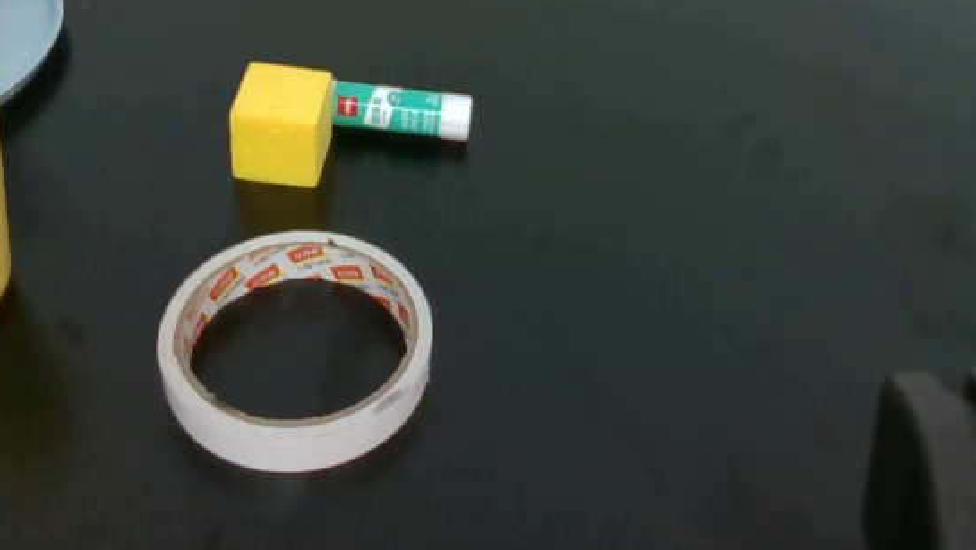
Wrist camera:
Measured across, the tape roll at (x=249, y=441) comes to 9.0 centimetres.
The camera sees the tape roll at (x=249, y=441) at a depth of 35.1 centimetres.
